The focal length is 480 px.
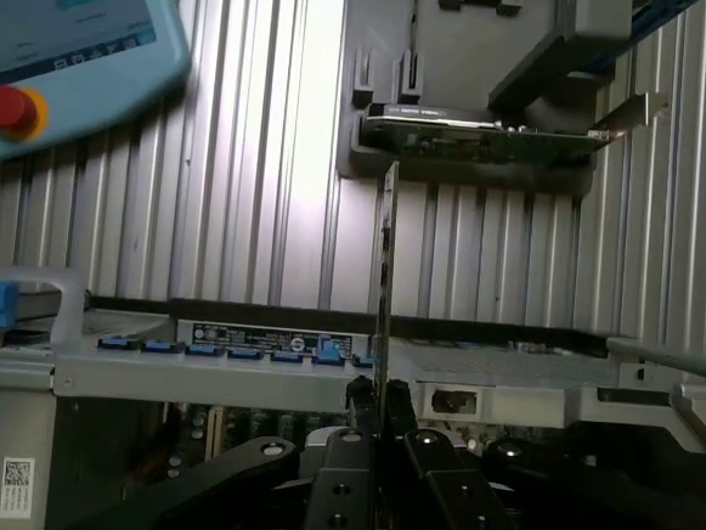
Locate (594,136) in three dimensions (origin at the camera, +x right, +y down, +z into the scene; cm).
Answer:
(15.4, -8.2, 30.7)

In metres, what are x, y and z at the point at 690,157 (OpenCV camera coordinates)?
(0.282, -0.090, 0.402)

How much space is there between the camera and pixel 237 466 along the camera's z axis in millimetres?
95

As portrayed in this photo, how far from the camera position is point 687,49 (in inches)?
15.97

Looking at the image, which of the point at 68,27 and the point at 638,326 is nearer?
the point at 68,27

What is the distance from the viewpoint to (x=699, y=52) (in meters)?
0.406

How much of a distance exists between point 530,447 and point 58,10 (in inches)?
15.81

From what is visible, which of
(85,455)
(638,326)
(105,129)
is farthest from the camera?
(638,326)

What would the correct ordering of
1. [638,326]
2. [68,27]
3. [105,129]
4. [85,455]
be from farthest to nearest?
[638,326], [105,129], [68,27], [85,455]

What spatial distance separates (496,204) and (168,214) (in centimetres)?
25.9

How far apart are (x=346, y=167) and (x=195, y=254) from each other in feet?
0.445

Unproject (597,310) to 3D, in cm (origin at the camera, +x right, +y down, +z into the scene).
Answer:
(19.7, 3.7, 38.9)

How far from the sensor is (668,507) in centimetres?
8.3

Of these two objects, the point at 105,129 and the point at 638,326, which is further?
the point at 638,326

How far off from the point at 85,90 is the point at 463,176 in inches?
11.23

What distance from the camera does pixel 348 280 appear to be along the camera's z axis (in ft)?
1.233

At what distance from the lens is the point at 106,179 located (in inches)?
14.35

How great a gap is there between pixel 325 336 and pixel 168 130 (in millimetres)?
201

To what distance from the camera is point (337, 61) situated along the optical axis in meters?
0.379

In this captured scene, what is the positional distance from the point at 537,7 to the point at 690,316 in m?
0.280

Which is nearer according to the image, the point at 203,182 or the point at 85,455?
the point at 85,455

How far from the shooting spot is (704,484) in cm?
26.9

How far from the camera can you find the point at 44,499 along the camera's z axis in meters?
0.202
